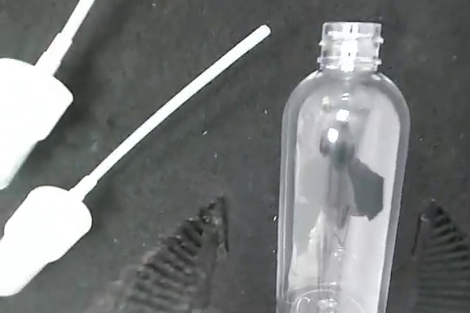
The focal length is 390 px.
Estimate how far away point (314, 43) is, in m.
0.143
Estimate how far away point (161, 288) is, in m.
0.093
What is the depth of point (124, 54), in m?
0.138
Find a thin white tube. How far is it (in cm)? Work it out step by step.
Pixel: (261, 33)
Opposite edges: (76, 193), (266, 26)
Span in the image = √((266 - 76)² + (193 - 26)²) = 253 px
Real span ≈ 9.3 cm
Distance = focal length · real span / span in the image = 390 · 9.3 / 253 = 14.3 cm
